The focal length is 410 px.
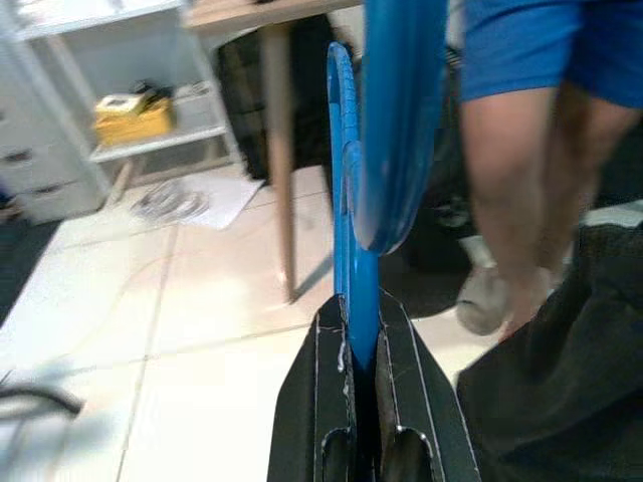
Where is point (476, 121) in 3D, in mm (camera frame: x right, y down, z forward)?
(211, -167, 575)

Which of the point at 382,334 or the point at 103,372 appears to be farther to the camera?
the point at 103,372

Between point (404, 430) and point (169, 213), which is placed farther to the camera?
point (169, 213)

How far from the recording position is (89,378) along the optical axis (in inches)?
40.07

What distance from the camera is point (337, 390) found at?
7.0cm

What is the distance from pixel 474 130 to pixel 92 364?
1049mm

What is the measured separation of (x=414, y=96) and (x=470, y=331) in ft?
3.10

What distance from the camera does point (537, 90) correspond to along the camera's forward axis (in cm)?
54.5

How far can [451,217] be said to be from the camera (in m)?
1.14

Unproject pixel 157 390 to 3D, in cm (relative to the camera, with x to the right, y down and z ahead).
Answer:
(-39.4, 35.2, 94.9)

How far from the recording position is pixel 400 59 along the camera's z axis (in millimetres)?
63

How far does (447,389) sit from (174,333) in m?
1.09

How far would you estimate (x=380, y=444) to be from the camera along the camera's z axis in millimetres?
71

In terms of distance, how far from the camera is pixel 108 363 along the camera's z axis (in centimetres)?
103.6

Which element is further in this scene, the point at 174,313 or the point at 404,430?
the point at 174,313

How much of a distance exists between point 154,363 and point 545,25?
102.9cm

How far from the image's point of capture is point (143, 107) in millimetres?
1416

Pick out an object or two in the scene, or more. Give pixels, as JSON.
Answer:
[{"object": "glossy blue plastic hanger", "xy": [354, 202]}]
